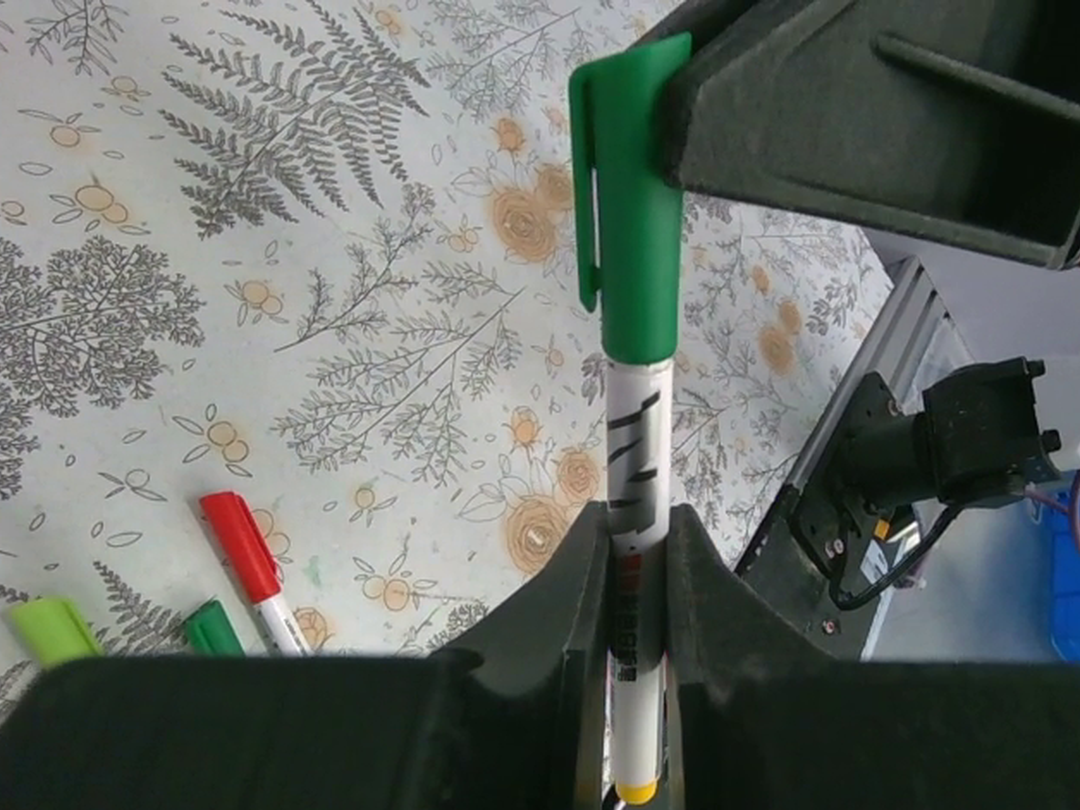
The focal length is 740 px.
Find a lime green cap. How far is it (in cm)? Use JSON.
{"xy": [49, 619], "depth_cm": 21.9}
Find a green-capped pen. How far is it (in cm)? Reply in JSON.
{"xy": [630, 245], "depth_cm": 9.4}
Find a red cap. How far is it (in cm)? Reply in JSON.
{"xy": [226, 508], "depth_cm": 26.0}
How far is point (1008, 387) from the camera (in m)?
0.462
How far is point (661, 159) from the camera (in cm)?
8.9
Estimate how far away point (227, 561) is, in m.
0.263
